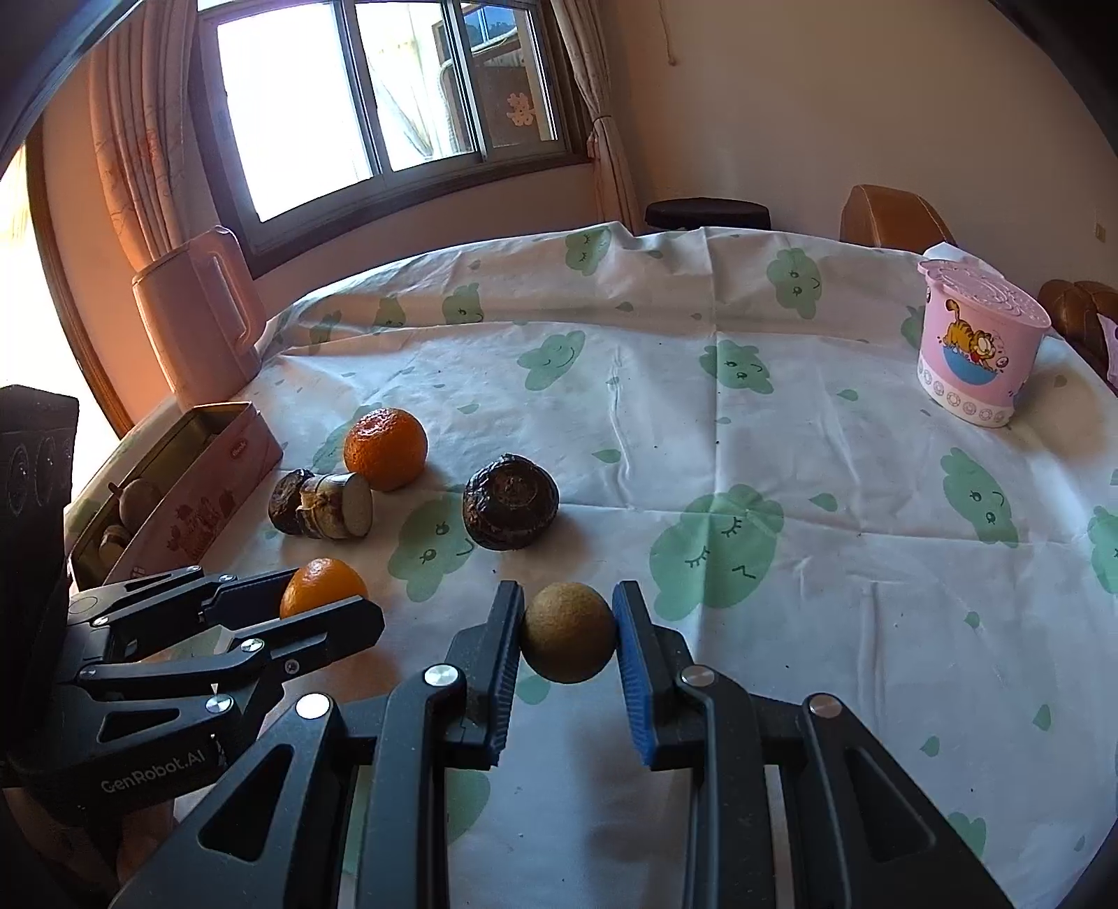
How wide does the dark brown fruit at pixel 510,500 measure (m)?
0.040 m
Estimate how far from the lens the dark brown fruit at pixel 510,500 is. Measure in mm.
168 mm
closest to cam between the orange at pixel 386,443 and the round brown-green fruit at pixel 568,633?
the round brown-green fruit
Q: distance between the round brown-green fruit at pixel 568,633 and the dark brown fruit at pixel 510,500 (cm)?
7.7 cm
